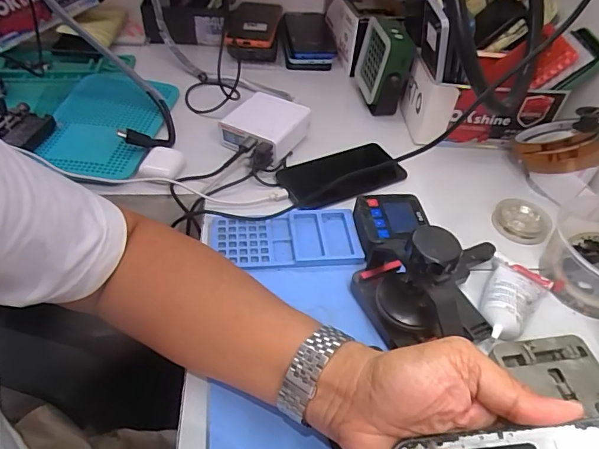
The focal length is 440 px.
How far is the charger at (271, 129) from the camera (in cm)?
57.4
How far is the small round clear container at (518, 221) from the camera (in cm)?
50.7
